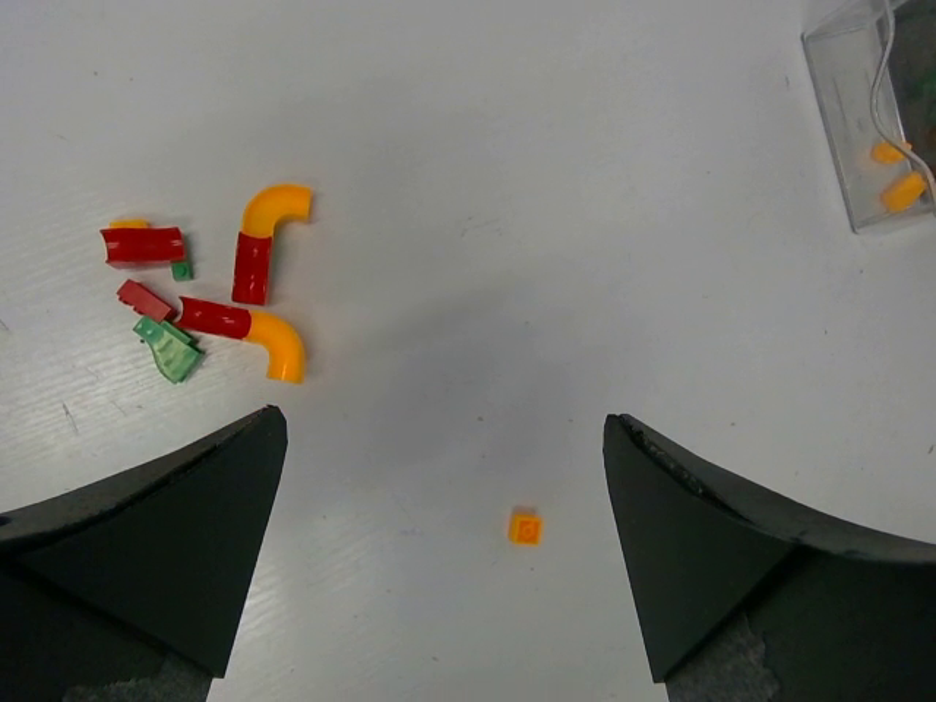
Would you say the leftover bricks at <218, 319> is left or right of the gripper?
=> left
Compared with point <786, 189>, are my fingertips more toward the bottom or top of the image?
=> bottom
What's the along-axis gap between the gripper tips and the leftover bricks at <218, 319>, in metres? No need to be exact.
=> 0.11m
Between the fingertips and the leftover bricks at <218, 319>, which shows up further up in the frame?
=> the leftover bricks at <218, 319>
